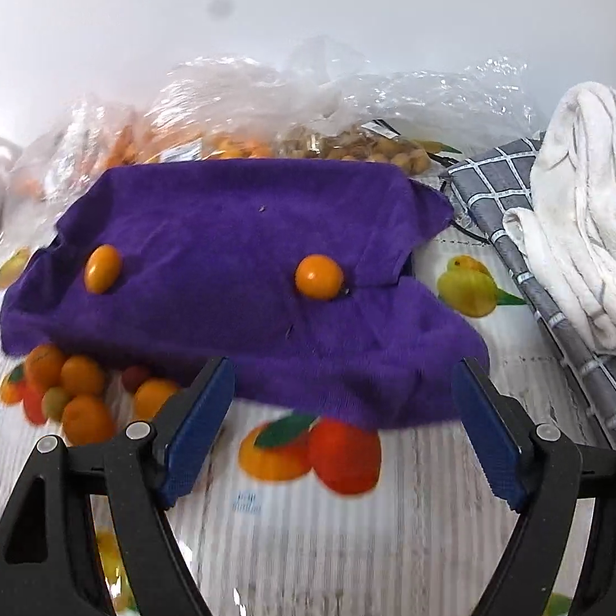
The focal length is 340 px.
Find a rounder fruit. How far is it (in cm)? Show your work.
Position in the image: (319, 277)
Edges: (297, 266), (342, 289)
Span in the image = sqrt((342 - 297)^2 + (289 - 266)^2) = 51 px
Physical span: about 3.4 cm
Distance from the camera = focal length * physical span / span in the image = 340 * 3.4 / 51 = 22.7 cm
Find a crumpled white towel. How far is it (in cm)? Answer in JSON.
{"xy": [610, 237], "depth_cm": 19.0}
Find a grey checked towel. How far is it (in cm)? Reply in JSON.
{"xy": [545, 302], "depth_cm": 21.8}
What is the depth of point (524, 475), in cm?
6.1
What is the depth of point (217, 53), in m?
0.35
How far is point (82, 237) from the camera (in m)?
0.27
